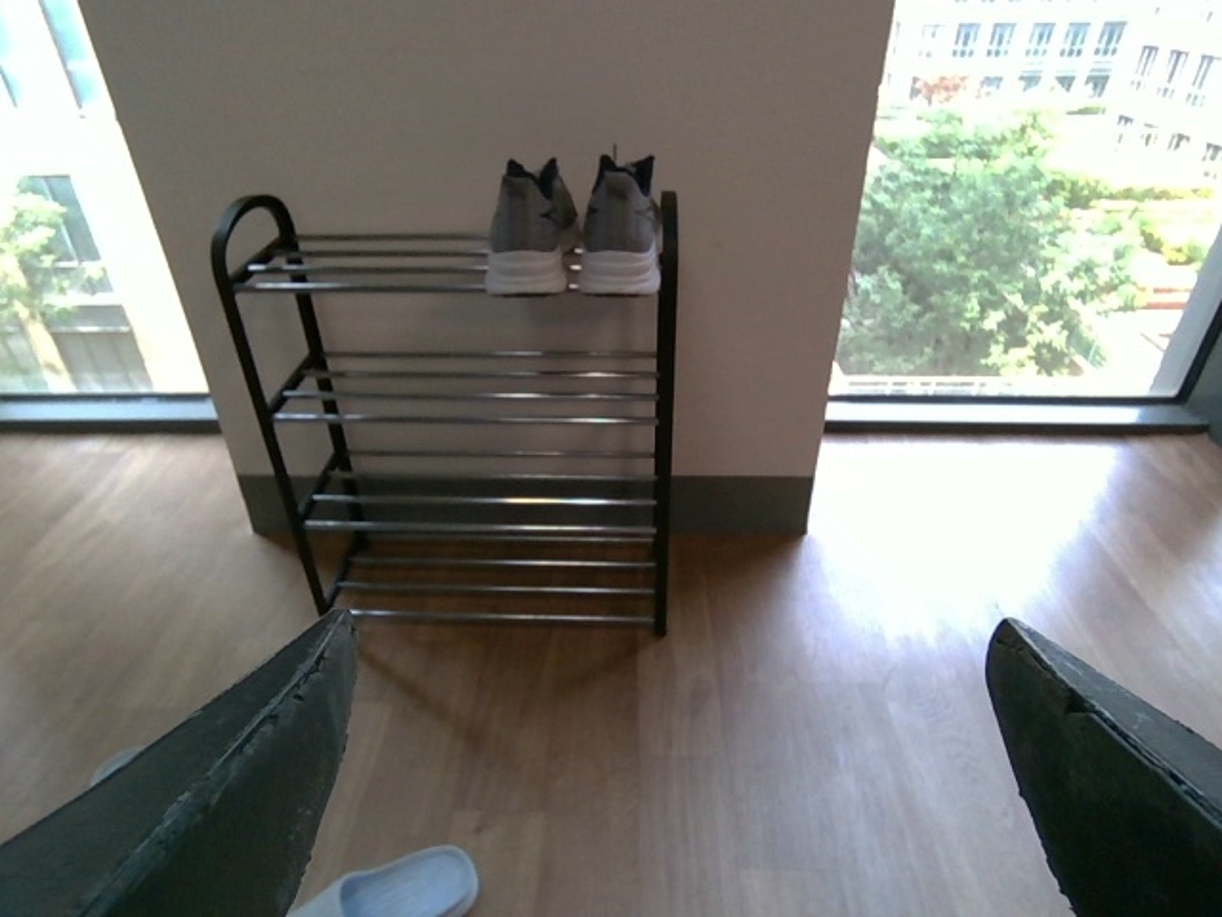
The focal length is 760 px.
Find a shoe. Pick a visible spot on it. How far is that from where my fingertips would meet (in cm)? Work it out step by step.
Where the fingertips would meet: pixel (671, 638), depth: about 10.0 cm
Shoe: pixel (531, 234), depth: about 73.3 cm
Forward = object depth - fingertip depth = 73.3 - 10.0 = 63.3 cm
Right of the fingertips: about -8.5 cm
Down from the fingertips: about -24.8 cm
Total distance = sqrt(forward^2 + right^2 + down^2) = sqrt(63.3^2 + (-8.5)^2 + (-24.8)^2) = 68.5 cm
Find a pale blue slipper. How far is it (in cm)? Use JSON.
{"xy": [430, 883], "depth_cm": 77.1}
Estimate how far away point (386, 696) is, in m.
0.962
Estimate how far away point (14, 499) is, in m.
1.338
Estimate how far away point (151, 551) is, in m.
1.215
